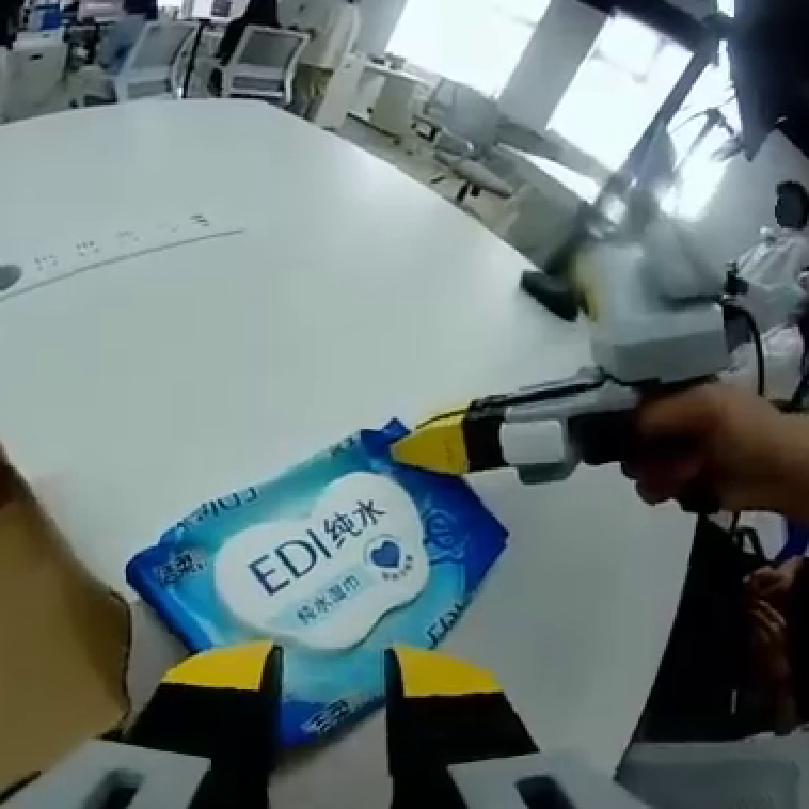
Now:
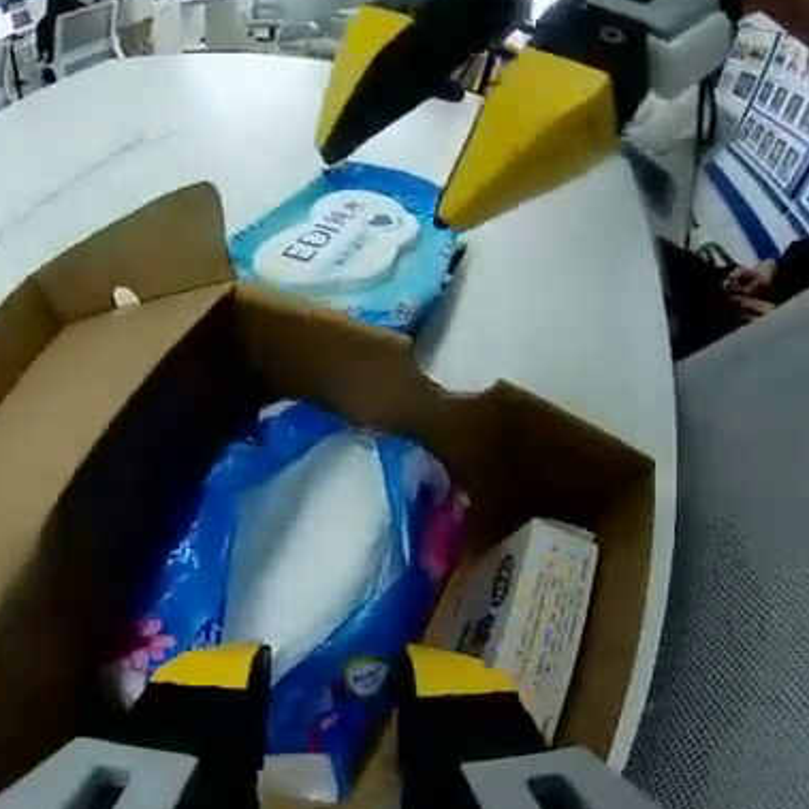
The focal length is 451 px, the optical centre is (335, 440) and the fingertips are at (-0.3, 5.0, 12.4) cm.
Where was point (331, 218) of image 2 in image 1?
[332, 527]
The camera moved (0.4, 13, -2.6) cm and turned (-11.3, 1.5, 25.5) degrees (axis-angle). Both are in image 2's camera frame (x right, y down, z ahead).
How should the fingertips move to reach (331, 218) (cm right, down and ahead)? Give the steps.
Match in image 1: (332, 527)
Lens distortion: too large to triangulate
Estimated depth ≈ 24.5 cm
Right of the camera ≈ -0.2 cm
Down from the camera ≈ -13.2 cm
From the fingertips = (right, down, depth) − fingertips = (-0.2, -13.2, 24.5) − (-0.3, 5.0, 12.4) = (0.1, -18.2, 12.1) cm
Would the fingertips close on that exact spot? no
